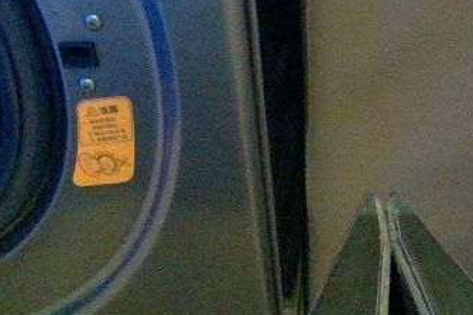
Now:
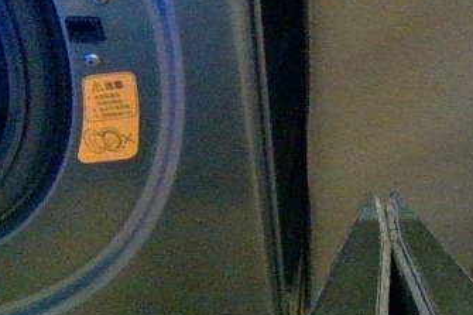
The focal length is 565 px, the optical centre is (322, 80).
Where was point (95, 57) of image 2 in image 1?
[89, 82]
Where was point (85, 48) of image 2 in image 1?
[79, 73]
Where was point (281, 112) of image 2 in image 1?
[279, 132]
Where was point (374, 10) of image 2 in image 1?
[373, 32]
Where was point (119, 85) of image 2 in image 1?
[114, 109]
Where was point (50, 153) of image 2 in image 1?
[44, 173]
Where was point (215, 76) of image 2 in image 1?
[211, 100]
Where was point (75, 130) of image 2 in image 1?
[70, 154]
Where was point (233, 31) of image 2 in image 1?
[229, 55]
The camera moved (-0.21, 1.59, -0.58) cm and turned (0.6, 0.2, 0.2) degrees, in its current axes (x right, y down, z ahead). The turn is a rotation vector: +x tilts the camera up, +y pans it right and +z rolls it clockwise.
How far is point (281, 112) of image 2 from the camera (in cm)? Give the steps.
In image 1: (279, 132)
Lens distortion: small
With the camera's turn undone = (279, 132) rotated by (-0.6, -0.2, -0.2) degrees = (277, 138)
Disparity in y = 138 - 112 = 26 px
Pixels from centre = 138 - 80 = 58 px
Depth = (focal length × move down - pixels from centre × move ahead) / disparity = (565 × 1.59 - 58 × (-0.58)) / 26 = (898.35 - (-33.64)) / 26 = 931.99 / 26 = 35.8 cm
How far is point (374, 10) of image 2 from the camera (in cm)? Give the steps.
In image 1: (373, 32)
Lens distortion: small
With the camera's turn undone = (373, 32) rotated by (-0.6, -0.2, -0.2) degrees = (371, 38)
Disparity in y = 38 - 10 = 28 px
Pixels from centre = 38 - 80 = -42 px
Depth = (focal length × move down - pixels from centre × move ahead) / disparity = (565 × 1.59 - (-42) × (-0.58)) / 28 = (898.35 - 24.36) / 28 = 873.99 / 28 = 31.2 cm
